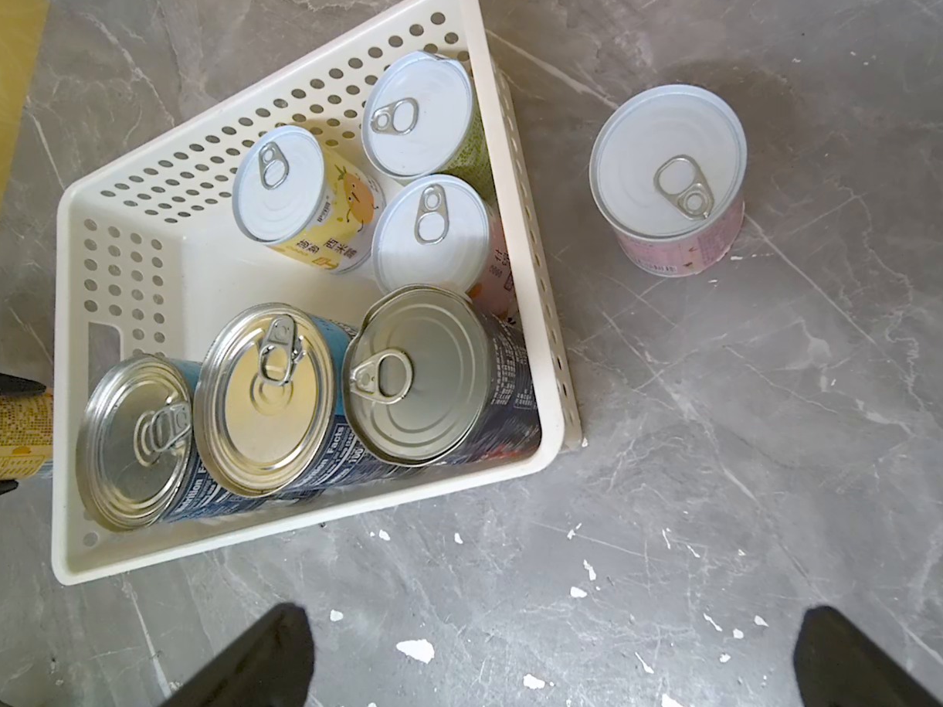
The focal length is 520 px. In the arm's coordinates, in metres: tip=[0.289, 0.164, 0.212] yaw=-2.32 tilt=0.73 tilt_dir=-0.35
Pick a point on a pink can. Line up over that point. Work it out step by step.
Pink can: at (669, 178)
Where the gripper would land: (663, 511)
Error right in the picture ≈ 0.014 m
Error up in the picture ≈ 0.152 m
Picture right, in the arm's axes = (cos(yaw), sin(yaw)) = (cos(-2.32), sin(-2.32)) = (-0.681, -0.732)
Picture up, in the arm's axes = (-sin(yaw), cos(yaw)) = (0.732, -0.681)
Move = error right × picture right + error up × picture up = 0.014 × (-0.681, -0.732) + 0.152 × (0.732, -0.681) = (0.102, -0.114) m
New position = tip + move = (0.289, 0.164) + (0.102, -0.114) = (0.391, 0.050) m
Distance to move = √(0.102² + (-0.114)²) = 0.153 m
Lined up before the move (within 0.02 m)? 0.153 ≥ 0.02, so no
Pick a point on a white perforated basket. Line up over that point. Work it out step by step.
White perforated basket: at (303, 511)
Where the gripper would land: (663, 511)
Error right in the picture ≈ -0.175 m
Error up in the picture ≈ 0.000 m
Picture right, in the arm's axes = (cos(yaw), sin(yaw)) = (cos(-2.32), sin(-2.32)) = (-0.681, -0.732)
Picture up, in the arm's axes = (-sin(yaw), cos(yaw)) = (0.732, -0.681)
Move = error right × picture right + error up × picture up = -0.175 × (-0.681, -0.732) + 0.000 × (0.732, -0.681) = (0.119, 0.128) m
New position = tip + move = (0.289, 0.164) + (0.119, 0.128) = (0.408, 0.292) m
Distance to move = √(0.119² + 0.128²) = 0.175 m
Lined up before the move (within 0.02 m)? 0.175 ≥ 0.02, so no
